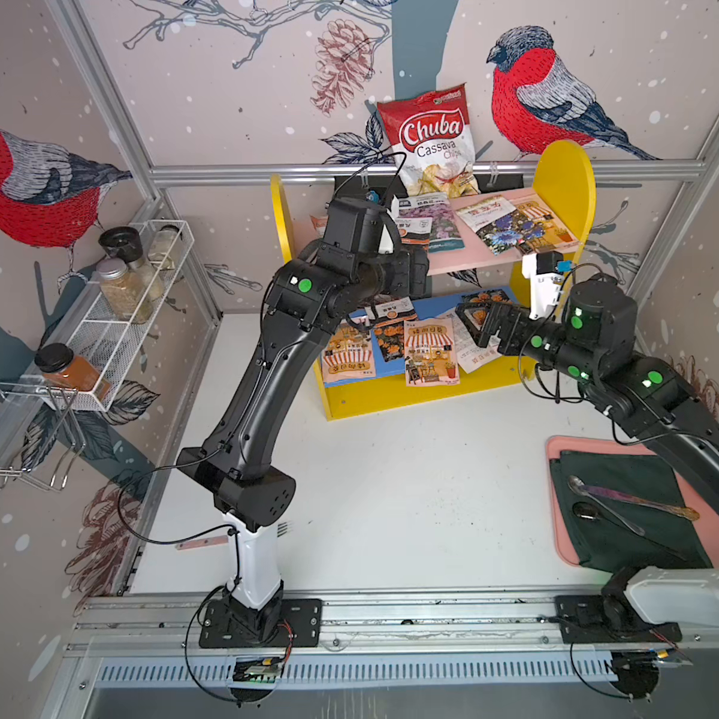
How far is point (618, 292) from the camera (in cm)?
49.1
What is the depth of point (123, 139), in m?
0.872
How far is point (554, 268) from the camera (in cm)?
57.0
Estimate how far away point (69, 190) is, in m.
0.767
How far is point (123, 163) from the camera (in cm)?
89.6
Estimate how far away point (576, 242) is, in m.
0.757
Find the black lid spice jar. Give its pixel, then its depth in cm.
(124, 243), 74.1 cm
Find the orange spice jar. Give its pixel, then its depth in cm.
(84, 376), 64.2 cm
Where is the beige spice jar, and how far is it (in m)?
(124, 297), 0.734 m
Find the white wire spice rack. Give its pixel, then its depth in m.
(83, 363), 0.640 m
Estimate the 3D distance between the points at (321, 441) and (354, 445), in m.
0.078
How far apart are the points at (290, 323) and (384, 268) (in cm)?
16.9
